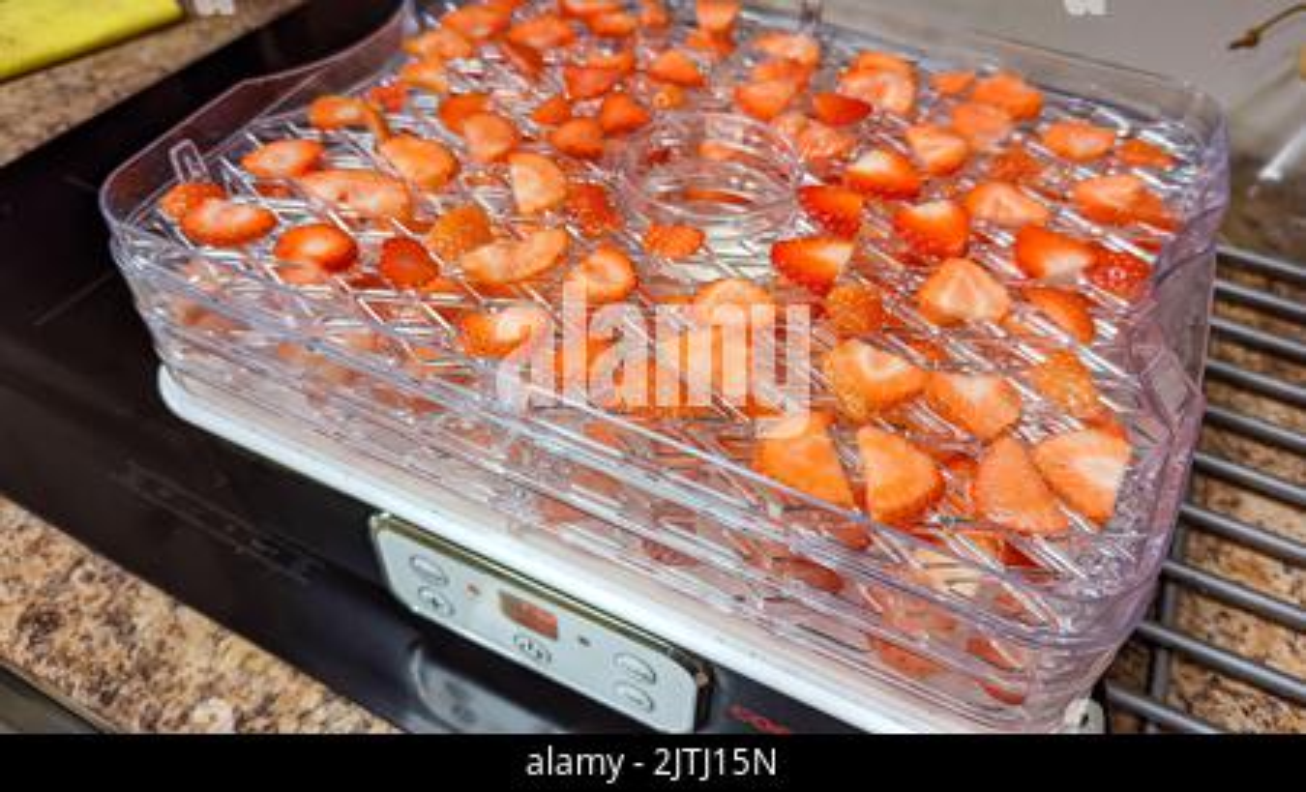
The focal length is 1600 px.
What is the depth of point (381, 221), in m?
0.490
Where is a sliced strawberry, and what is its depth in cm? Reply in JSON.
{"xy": [361, 192], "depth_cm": 49.5}
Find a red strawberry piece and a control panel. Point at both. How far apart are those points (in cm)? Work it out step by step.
Red strawberry piece: pixel (962, 294), depth ~ 46.2 cm
Control panel: pixel (541, 628), depth ~ 45.7 cm
Offset across the image ~ 15.4 cm
Depth offset = 46.2 - 45.7 = 0.5 cm
Distance = sqrt(offset across the image**2 + depth offset**2) = sqrt(15.4**2 + 0.5**2) = 15.4 cm
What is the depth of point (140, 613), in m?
0.499
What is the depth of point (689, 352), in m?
0.441
